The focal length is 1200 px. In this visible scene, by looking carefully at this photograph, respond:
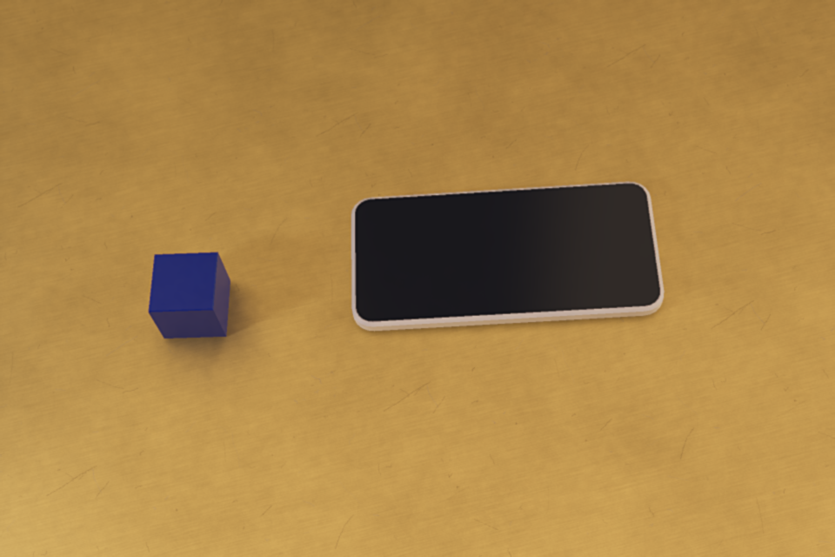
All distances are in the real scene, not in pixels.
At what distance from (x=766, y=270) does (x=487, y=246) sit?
0.141 metres

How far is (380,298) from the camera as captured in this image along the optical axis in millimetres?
602

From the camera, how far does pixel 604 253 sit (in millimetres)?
606

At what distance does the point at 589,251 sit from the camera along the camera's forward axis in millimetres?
607

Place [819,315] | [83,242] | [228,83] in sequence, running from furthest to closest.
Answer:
[228,83], [83,242], [819,315]

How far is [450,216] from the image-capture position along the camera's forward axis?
24.46 inches

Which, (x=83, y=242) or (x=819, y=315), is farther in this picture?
(x=83, y=242)

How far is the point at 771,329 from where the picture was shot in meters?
0.590

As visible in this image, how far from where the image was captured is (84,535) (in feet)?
1.851

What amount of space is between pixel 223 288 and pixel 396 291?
0.087 m

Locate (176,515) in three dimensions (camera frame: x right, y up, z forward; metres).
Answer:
(-0.114, -0.112, 0.566)

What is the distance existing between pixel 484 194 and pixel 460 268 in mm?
45

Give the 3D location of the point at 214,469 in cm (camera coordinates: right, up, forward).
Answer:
(-9.7, -9.1, 57.5)

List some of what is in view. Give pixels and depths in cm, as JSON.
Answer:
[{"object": "block", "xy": [190, 295], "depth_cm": 58.3}]

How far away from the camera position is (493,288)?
60.1 cm

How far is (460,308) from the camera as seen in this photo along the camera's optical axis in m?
0.597

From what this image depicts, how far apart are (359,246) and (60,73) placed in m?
0.216

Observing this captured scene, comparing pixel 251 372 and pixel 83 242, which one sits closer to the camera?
pixel 251 372
